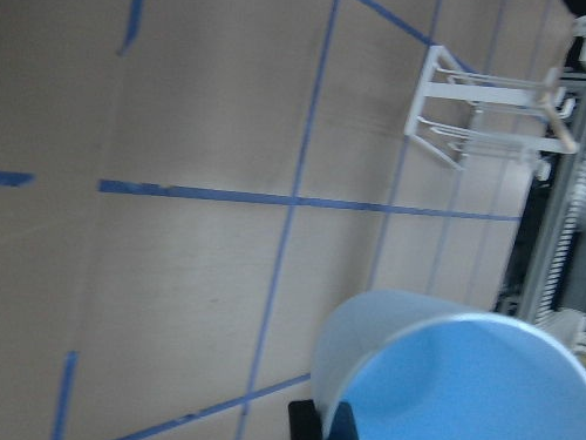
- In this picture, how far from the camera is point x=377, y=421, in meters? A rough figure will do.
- about 0.22 meters
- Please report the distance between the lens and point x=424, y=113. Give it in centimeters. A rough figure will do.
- about 83 centimeters
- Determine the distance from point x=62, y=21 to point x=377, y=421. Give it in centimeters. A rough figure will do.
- about 33 centimeters
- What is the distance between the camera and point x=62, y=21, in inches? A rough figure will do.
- about 15 inches
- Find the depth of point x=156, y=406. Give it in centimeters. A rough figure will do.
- about 52 centimeters
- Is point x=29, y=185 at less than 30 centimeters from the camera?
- no
